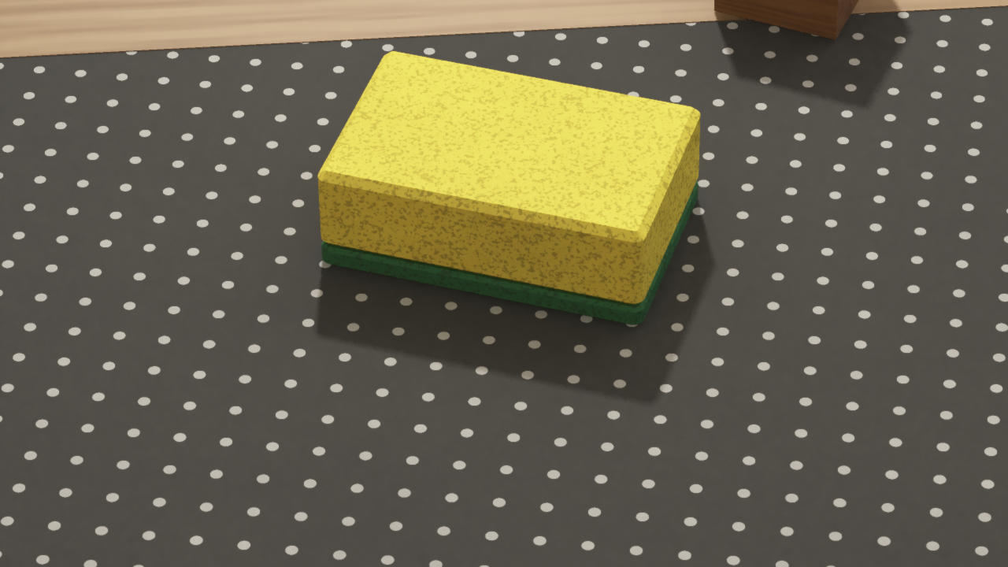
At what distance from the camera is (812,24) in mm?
1087

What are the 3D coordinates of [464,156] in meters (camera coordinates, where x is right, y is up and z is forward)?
(-0.010, 0.032, 1.005)

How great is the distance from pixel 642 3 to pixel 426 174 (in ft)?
0.418

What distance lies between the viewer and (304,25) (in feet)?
3.594

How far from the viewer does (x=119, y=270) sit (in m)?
1.018

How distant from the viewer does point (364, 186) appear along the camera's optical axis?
0.998 metres

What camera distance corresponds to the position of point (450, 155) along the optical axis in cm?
100.5

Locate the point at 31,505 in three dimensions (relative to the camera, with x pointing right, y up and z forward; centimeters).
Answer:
(-11.3, -5.3, 95.3)

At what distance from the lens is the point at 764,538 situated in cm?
94.3

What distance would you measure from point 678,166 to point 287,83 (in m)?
0.127

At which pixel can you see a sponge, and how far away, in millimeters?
(510, 187), 995 millimeters

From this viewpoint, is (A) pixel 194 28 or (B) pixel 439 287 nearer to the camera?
(B) pixel 439 287

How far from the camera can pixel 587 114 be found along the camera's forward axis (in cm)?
101.7

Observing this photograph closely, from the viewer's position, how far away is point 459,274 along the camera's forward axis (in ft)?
3.305

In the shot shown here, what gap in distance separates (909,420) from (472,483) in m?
0.108

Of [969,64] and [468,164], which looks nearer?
[468,164]

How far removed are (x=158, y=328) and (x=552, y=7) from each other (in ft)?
0.543

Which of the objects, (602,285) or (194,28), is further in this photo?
(194,28)
